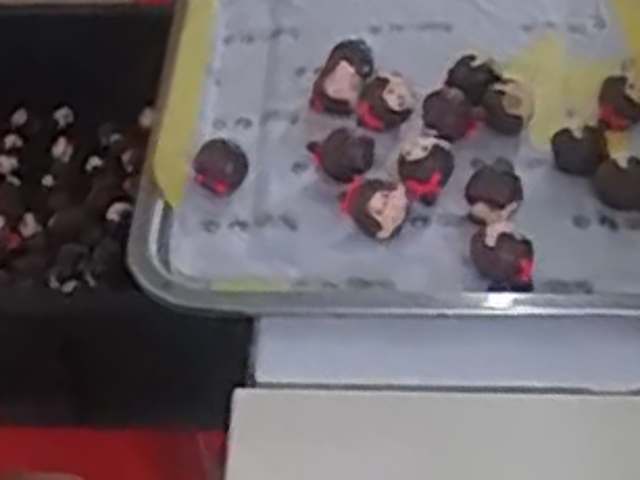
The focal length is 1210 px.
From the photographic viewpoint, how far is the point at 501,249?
50.9 cm

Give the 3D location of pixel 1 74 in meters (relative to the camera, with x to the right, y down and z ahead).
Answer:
(-0.300, -0.156, 1.121)

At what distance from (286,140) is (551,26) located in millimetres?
192

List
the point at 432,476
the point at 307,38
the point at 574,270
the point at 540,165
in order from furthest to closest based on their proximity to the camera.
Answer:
the point at 307,38, the point at 540,165, the point at 574,270, the point at 432,476

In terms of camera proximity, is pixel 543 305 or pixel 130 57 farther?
pixel 130 57

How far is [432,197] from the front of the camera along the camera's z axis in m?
0.55

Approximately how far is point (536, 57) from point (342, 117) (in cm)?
12.0

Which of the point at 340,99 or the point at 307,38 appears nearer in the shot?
the point at 340,99

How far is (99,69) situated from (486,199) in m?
0.65

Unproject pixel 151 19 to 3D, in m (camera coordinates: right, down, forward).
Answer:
(-0.154, -0.201, 1.097)

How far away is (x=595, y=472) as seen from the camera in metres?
0.45

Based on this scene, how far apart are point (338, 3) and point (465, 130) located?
163mm

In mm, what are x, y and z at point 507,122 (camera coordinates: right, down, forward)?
(91, -57, 595)

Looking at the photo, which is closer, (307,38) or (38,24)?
(307,38)

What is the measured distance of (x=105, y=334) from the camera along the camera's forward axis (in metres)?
0.76

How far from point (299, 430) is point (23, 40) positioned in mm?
760

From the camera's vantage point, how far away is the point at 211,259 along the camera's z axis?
0.53 metres

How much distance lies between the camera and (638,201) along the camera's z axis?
21.89 inches

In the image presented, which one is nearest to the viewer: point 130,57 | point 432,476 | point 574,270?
point 432,476

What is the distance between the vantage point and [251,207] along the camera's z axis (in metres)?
0.56

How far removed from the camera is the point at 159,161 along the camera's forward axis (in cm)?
56.7

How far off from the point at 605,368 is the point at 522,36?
0.804 feet

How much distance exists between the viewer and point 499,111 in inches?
23.34
